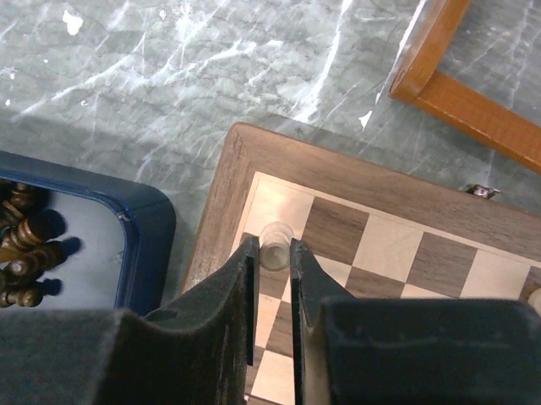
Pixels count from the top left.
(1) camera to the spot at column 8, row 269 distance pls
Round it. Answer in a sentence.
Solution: The picture puts the spot at column 8, row 269 at a depth of 9 inches.
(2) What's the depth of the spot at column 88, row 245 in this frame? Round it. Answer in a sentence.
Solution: Seen from the camera, the spot at column 88, row 245 lies at a depth of 9 inches.
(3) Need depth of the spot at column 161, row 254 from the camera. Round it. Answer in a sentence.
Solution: The camera sees the spot at column 161, row 254 at a depth of 8 inches.
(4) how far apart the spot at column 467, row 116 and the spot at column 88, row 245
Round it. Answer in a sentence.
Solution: Taking depth into account, the spot at column 467, row 116 and the spot at column 88, row 245 are 9 inches apart.
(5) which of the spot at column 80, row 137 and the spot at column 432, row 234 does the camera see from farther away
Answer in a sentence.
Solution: As for the spot at column 80, row 137 and the spot at column 432, row 234, the farther away is the spot at column 80, row 137.
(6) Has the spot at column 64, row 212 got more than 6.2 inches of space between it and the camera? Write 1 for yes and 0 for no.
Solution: 1
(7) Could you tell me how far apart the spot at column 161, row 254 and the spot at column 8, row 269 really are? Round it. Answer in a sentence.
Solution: The real-world distance between the spot at column 161, row 254 and the spot at column 8, row 269 is approximately 4 inches.
